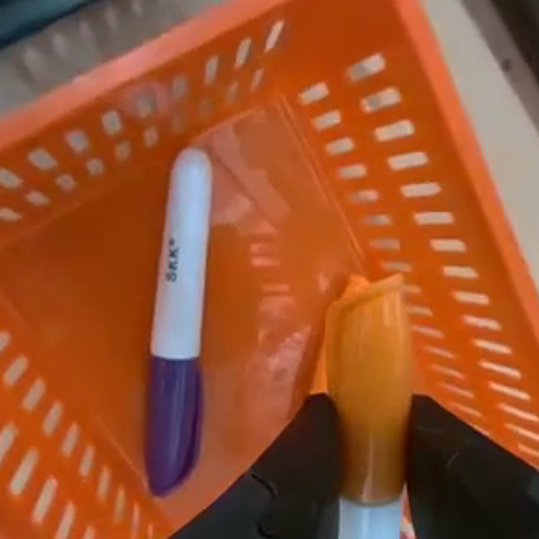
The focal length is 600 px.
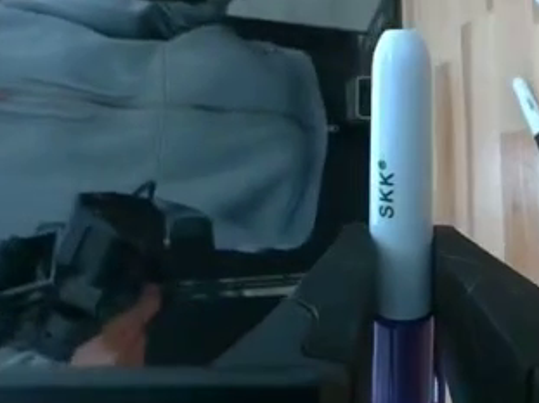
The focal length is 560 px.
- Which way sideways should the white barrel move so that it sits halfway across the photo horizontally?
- left
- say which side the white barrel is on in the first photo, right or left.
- left
